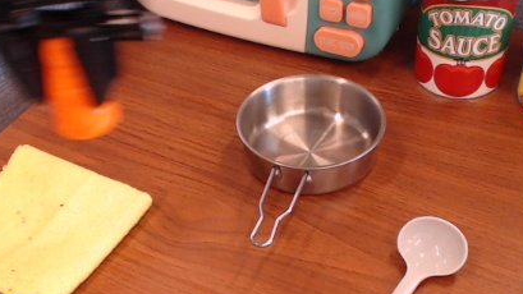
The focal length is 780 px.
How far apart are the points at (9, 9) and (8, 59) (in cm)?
2.5
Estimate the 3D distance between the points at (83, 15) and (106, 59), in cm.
2.3
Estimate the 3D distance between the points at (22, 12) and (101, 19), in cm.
4.5
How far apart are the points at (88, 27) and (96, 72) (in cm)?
2.5
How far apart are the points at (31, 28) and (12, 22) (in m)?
0.009
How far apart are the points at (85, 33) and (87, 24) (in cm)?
0.4
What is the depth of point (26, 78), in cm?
38.5
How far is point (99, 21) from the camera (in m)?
0.355
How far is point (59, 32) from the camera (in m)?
0.369
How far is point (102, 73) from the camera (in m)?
0.372
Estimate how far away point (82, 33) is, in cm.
35.4
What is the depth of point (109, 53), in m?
0.363
